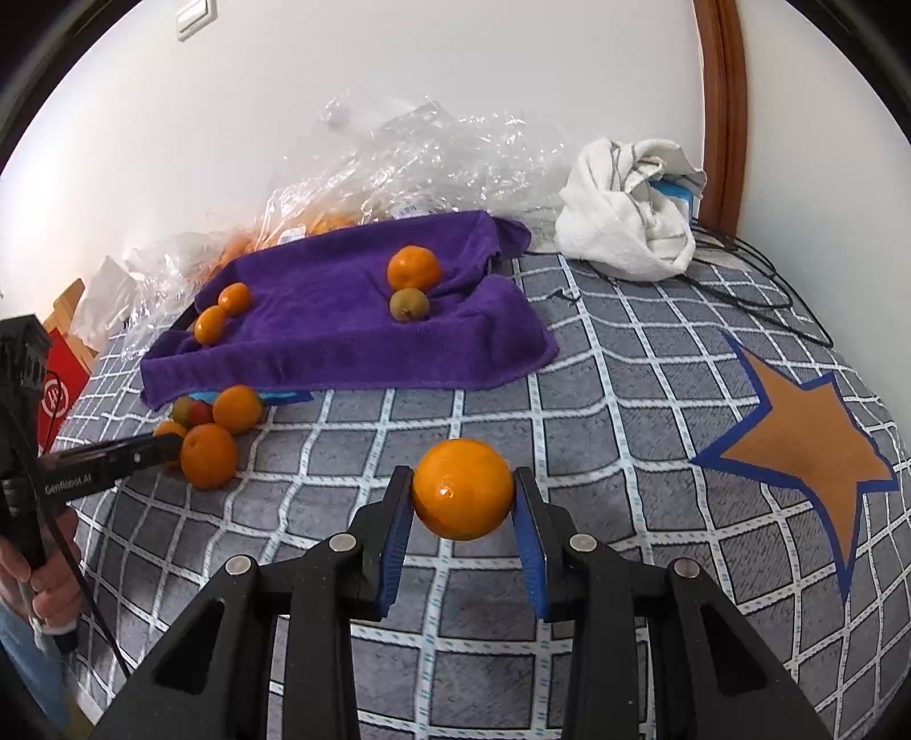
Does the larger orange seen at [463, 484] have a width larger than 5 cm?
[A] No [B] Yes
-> [A] No
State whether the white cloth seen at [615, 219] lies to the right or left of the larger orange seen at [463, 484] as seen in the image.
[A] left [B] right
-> [B] right
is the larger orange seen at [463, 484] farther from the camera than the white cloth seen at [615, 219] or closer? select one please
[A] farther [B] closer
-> [B] closer
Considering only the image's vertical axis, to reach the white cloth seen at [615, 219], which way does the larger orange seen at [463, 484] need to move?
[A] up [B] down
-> [A] up
